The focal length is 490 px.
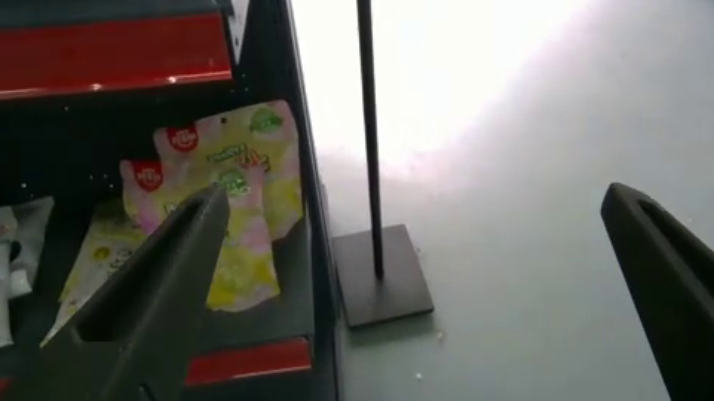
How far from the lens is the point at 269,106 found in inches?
24.94

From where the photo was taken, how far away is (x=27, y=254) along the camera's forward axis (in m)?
0.710

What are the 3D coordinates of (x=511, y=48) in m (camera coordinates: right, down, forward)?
(0.634, -0.622, 1.994)

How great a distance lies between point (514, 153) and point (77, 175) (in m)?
1.270

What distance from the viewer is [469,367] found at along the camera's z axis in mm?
1133

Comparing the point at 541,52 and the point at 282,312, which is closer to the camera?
the point at 282,312

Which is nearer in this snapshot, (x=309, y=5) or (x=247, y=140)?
(x=247, y=140)

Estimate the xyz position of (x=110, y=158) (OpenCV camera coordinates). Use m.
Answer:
(-0.374, -0.064, 0.757)

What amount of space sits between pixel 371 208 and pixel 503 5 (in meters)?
1.565

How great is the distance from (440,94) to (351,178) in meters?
0.520

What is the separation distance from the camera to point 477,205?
145.7 centimetres

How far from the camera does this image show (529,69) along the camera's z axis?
6.229ft

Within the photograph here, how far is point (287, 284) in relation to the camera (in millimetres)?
671

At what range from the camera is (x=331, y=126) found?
172.6 centimetres

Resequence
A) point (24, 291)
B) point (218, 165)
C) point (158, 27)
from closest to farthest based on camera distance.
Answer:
point (158, 27), point (218, 165), point (24, 291)

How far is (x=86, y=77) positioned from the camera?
0.320 metres

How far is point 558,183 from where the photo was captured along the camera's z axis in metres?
1.519

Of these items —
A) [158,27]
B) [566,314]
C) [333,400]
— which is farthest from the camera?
[566,314]

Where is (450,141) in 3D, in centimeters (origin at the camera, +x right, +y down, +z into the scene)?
(31.6, -19.6, 164.0)

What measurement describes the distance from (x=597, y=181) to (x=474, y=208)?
0.430m

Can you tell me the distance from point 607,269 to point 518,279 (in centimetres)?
25.6

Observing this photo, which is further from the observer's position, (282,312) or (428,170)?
(428,170)

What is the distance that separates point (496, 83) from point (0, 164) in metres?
1.576
